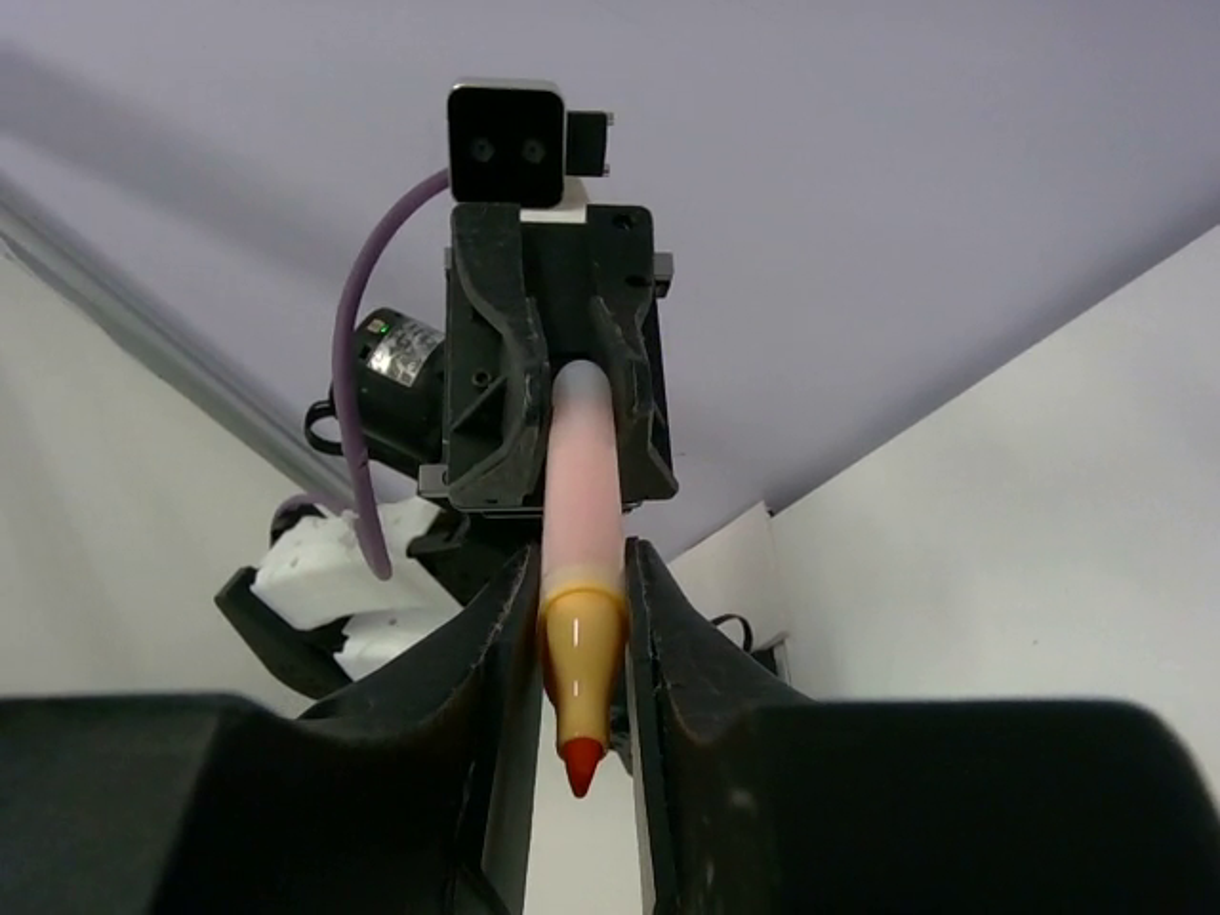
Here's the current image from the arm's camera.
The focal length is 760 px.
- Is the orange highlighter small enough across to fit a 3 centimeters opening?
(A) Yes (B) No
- A
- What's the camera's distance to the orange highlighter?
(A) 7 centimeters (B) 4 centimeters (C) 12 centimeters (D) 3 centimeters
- C
